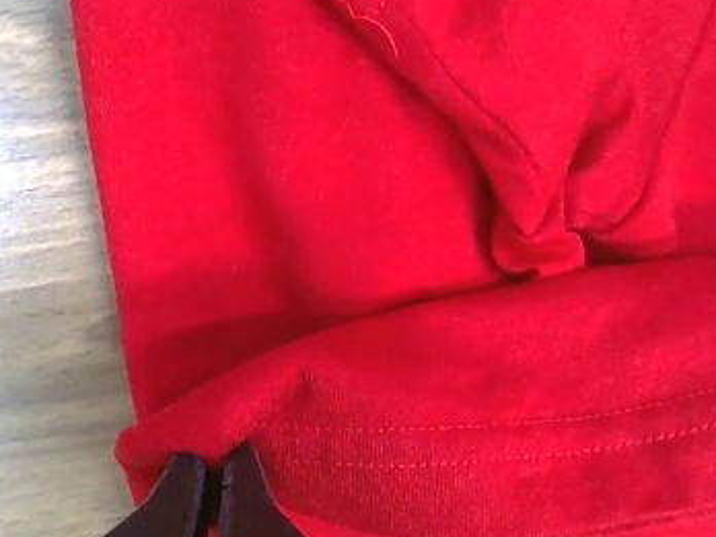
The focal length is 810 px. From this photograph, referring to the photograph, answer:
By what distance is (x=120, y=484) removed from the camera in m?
0.171

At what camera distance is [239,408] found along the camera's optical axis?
0.137 metres

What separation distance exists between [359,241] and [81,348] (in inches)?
2.45

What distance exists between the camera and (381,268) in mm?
165

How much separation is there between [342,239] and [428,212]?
1.8 centimetres

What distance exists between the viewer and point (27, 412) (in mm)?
162

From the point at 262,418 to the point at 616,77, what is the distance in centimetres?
9.6

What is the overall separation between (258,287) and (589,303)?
0.066m

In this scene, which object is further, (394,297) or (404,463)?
(394,297)

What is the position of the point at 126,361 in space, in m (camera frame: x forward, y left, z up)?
(0.161, 0.048, -0.019)

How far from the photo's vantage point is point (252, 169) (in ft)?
0.523

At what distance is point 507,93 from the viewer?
155 millimetres

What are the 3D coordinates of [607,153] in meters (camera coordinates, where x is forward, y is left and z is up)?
(0.172, -0.049, 0.022)

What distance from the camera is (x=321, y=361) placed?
142mm

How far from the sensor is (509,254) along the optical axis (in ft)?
0.555

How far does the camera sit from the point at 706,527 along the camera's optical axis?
0.205 metres

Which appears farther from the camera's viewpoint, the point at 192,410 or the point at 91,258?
the point at 91,258

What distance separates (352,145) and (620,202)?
2.27 inches

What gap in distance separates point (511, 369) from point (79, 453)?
93 millimetres

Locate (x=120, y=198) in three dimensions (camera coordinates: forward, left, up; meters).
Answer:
(0.154, 0.046, 0.014)
